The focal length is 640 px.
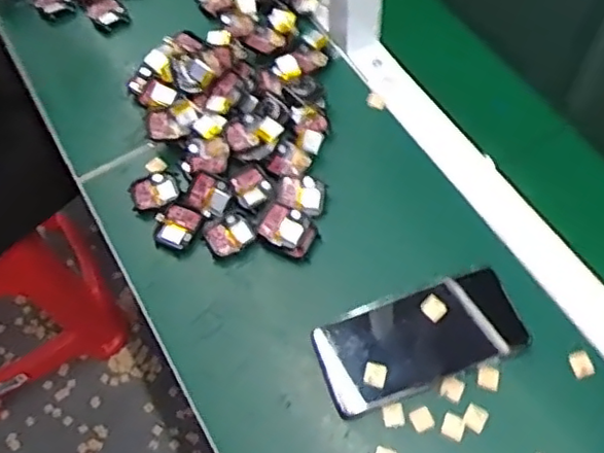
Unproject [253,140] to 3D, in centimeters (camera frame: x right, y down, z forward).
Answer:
(-4.6, -8.1, 60.6)

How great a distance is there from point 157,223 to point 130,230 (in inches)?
1.03

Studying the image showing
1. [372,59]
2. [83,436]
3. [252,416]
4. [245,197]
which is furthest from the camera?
[83,436]

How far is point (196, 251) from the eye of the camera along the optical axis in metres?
0.578

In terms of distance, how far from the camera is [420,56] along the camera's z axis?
2.234 feet

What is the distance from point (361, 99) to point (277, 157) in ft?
0.357

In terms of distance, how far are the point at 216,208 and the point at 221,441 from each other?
8.01 inches

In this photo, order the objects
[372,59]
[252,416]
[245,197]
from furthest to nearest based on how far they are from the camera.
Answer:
1. [372,59]
2. [245,197]
3. [252,416]

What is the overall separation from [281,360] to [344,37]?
1.119 feet

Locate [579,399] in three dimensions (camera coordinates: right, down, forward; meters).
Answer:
(0.215, 0.134, 0.489)

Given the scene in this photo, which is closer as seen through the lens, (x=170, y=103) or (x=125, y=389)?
(x=170, y=103)

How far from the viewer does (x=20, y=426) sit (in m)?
1.239

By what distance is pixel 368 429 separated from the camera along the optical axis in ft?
1.614

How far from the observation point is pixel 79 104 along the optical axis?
2.531 feet

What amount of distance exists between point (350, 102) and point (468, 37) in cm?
16.4

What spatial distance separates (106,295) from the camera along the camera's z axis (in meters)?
1.242

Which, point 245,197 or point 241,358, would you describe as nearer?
point 241,358

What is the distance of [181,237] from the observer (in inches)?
22.80

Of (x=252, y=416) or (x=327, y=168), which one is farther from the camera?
(x=327, y=168)

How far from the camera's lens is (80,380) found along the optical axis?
1263 mm

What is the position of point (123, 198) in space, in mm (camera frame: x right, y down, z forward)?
(-167, -27, 605)

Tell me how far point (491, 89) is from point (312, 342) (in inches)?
14.29

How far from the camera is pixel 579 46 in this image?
1049mm
